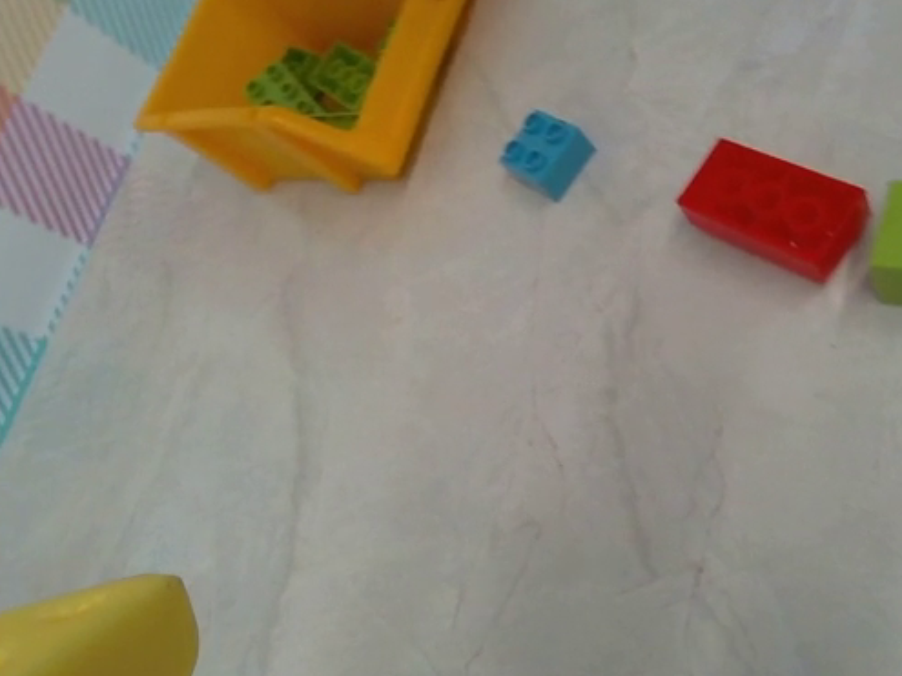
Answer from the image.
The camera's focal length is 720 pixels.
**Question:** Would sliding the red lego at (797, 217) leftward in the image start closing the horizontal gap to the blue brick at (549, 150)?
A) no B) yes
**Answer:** B

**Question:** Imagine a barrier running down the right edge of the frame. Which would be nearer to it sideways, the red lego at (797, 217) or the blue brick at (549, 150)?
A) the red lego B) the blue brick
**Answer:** A

